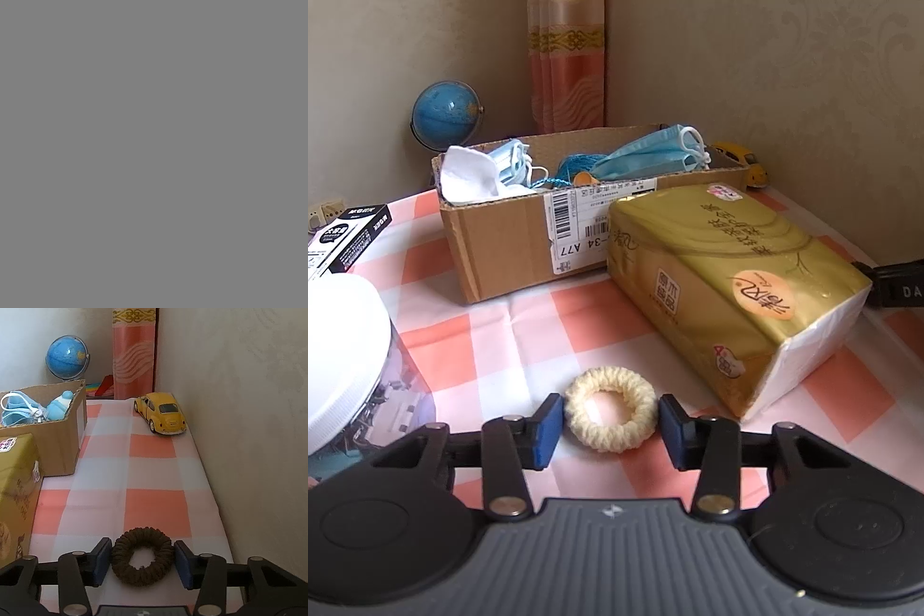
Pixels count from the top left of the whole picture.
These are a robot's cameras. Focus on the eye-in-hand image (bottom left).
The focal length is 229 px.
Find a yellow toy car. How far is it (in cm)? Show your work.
Pixel: (162, 416)
Edge pixels: (146, 422), (179, 406)
Apparent span = sqrt((179 - 146)^2 + (422 - 406)^2) = 37 px
Actual span ≈ 5.0 cm
Distance = focal length * actual span / apparent span = 229 * 5.0 / 37 = 30.9 cm
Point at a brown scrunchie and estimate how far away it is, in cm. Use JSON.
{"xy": [142, 556], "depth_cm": 15.5}
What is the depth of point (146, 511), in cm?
19.8
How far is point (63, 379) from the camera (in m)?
0.94
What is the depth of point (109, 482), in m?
0.23
